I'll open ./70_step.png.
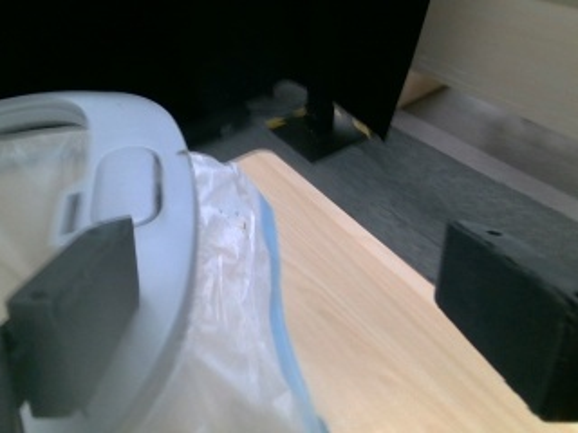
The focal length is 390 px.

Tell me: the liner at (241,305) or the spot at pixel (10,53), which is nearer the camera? The liner at (241,305)
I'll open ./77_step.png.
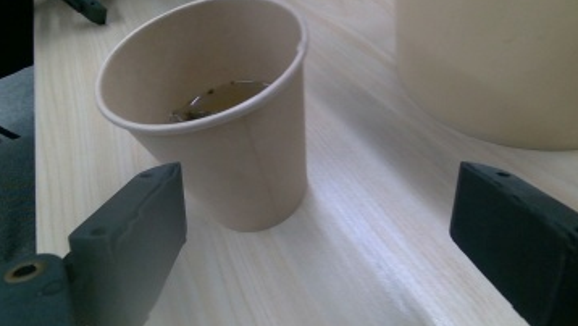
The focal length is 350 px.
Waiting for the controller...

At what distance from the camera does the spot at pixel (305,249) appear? 155 millimeters
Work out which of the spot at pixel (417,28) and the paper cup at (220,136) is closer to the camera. The paper cup at (220,136)
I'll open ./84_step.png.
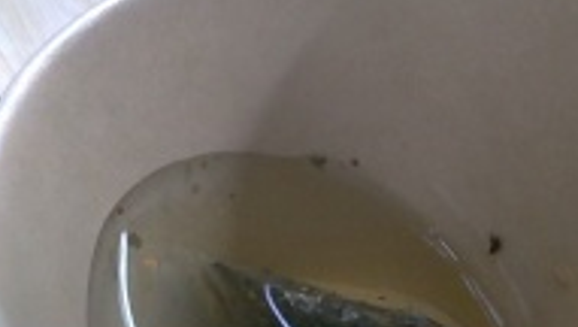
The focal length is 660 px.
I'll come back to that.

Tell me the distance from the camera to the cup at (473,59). 106 millimeters
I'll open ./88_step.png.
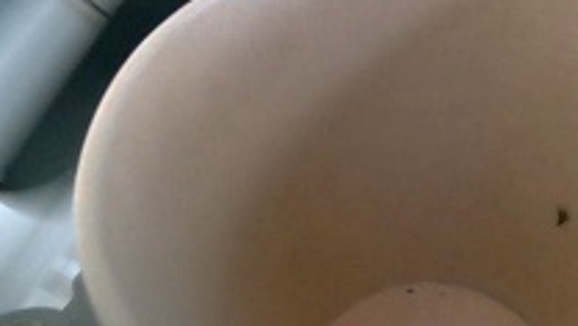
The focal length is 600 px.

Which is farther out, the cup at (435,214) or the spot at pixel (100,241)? The cup at (435,214)
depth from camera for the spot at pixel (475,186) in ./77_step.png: 87 millimeters
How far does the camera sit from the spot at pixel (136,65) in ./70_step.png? 1248 millimeters
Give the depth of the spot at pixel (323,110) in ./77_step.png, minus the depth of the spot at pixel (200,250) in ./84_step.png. 82 millimeters
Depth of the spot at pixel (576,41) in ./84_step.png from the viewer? 92 millimeters
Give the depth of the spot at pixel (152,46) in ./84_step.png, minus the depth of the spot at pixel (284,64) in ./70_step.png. -1570 millimeters
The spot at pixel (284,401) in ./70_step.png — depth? 162 millimeters
